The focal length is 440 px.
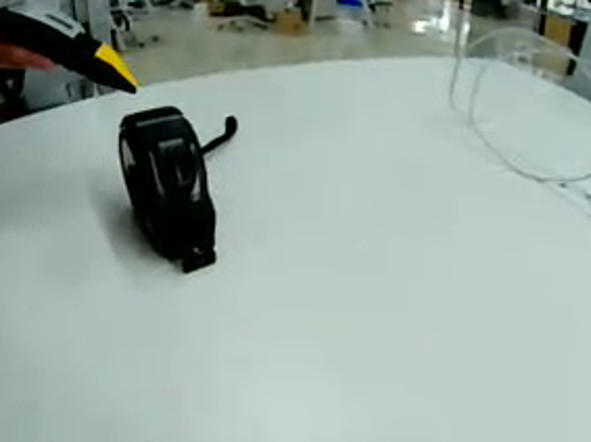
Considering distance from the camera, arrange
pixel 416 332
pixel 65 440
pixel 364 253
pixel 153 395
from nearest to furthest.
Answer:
1. pixel 65 440
2. pixel 153 395
3. pixel 416 332
4. pixel 364 253

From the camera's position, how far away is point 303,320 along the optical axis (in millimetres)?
246

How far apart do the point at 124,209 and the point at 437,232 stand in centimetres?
24.1

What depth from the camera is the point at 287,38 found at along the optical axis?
3928mm

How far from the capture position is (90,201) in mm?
332

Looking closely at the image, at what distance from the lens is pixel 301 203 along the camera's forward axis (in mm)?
344

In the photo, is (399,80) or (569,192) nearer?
(569,192)

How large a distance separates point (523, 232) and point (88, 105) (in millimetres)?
518

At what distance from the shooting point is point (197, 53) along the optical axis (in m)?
3.43

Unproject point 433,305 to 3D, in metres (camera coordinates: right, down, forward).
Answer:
(0.087, 0.051, 0.263)

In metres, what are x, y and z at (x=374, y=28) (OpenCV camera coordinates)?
(0.922, -2.099, 4.474)

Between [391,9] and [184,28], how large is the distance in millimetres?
2360

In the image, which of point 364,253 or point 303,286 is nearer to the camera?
point 303,286

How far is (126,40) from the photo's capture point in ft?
12.54

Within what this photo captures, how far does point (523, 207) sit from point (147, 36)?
14.345 feet

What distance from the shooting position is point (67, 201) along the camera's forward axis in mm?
330

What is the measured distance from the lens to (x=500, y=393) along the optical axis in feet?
0.69

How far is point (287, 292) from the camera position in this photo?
10.36 inches

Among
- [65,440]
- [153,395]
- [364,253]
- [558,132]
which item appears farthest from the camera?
[558,132]

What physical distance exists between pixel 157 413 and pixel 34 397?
0.07 meters

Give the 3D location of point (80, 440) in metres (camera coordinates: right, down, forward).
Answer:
(-0.096, 0.102, 0.168)

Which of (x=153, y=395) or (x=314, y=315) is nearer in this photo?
(x=153, y=395)

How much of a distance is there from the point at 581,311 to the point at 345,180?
8.71 inches
